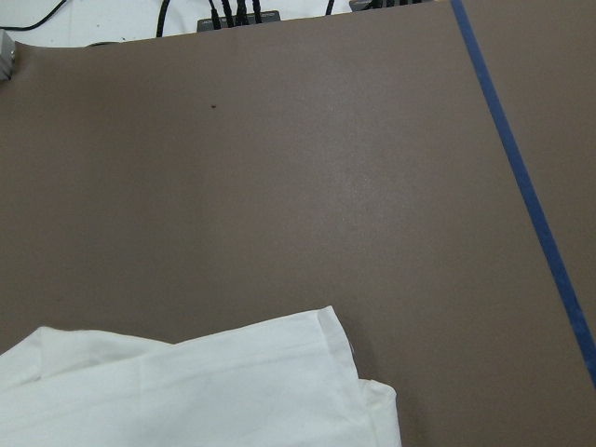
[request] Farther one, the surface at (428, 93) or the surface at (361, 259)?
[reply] I'd go with the surface at (428, 93).
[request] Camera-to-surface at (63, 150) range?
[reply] That's 32.4 centimetres.
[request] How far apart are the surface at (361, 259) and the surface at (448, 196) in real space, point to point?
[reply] Just about 7.8 centimetres.
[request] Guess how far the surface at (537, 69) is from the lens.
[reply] Approximately 34.5 centimetres.
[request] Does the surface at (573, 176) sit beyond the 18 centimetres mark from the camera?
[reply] yep
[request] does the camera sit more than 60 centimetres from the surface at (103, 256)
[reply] nope
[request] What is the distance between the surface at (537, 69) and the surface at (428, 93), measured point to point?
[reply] About 9.3 centimetres, straight-line.
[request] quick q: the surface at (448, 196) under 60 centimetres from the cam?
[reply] yep
